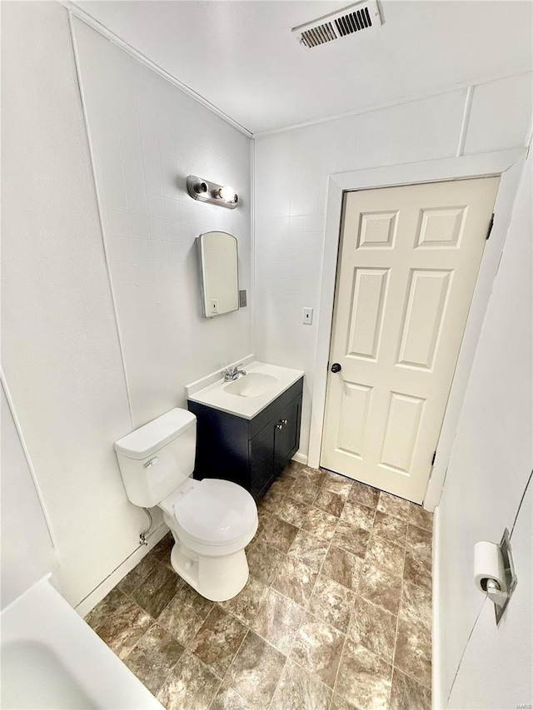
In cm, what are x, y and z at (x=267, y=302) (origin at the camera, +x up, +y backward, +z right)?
(37, -205, 1)

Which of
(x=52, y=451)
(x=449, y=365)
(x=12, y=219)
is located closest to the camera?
(x=12, y=219)

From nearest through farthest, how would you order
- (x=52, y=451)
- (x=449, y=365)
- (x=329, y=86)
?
(x=52, y=451) < (x=329, y=86) < (x=449, y=365)

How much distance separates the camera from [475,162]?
1.30m

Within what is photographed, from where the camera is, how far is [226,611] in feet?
4.29

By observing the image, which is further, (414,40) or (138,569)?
(138,569)

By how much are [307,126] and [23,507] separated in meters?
2.23

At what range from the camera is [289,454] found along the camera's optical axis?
210 centimetres

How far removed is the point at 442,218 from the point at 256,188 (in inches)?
44.3

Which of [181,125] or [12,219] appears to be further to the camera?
[181,125]

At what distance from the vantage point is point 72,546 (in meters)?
1.21

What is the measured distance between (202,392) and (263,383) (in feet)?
1.54

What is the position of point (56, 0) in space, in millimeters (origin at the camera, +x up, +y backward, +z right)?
(1113, -904, -660)

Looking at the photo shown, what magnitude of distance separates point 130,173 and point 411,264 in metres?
1.42

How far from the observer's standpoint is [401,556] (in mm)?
1568

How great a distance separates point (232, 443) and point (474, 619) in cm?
114

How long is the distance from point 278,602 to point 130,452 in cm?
98

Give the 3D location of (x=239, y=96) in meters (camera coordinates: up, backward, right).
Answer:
(1.25, -1.40, -0.13)

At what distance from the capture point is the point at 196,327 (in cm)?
166

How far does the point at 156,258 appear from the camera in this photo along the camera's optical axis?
4.46 ft

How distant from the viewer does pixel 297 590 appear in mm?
1401

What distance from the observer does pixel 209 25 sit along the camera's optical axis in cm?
98

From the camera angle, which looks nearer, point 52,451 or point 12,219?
point 12,219
